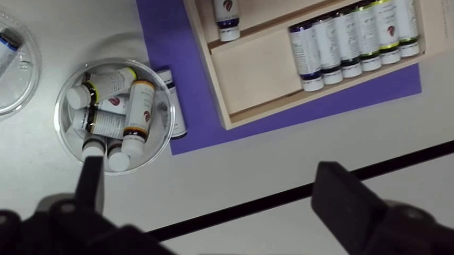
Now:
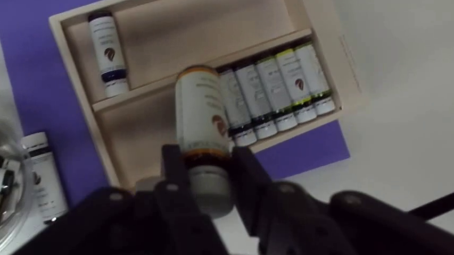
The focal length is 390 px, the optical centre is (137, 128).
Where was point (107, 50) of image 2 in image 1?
[225, 1]
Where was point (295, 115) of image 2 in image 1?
[381, 58]
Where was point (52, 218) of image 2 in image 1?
[176, 135]
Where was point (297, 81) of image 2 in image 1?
[390, 28]
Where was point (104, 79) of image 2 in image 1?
[219, 25]
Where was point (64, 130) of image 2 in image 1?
[183, 66]
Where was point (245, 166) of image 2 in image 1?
on the gripper
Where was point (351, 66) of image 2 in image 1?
[443, 14]
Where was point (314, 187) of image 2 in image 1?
[382, 117]
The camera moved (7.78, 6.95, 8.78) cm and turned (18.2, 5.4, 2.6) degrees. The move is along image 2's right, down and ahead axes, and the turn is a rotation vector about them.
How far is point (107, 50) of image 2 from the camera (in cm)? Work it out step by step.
In image 1: (225, 1)
Lens distortion: small
Corrected for the turn = (225, 1) rotated by (-18.2, -5.4, -2.6) degrees = (181, 127)
Shift in y = 127 − 50 = 77 px
Pixels from centre = 127 − 128 = -1 px
Depth = (focal length × move down − pixels from centre × move ahead) ÷ shift = (390 × 6.95 − (-1) × 8.78) ÷ 77 = (2710.5 − (-8.78)) ÷ 77 = 2719.28 ÷ 77 = 35.3 cm
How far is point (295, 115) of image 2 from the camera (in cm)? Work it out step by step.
In image 1: (381, 58)
Lens distortion: small
Corrected for the turn = (381, 58) rotated by (-18.2, -5.4, -2.6) degrees = (330, 174)
Shift in y = 174 − 115 = 59 px
Pixels from centre = 174 − 128 = 46 px
Depth = (focal length × move down − pixels from centre × move ahead) ÷ shift = (390 × 6.95 − 46 × 8.78) ÷ 59 = (2710.5 − 403.88) ÷ 59 = 2306.62 ÷ 59 = 39.1 cm
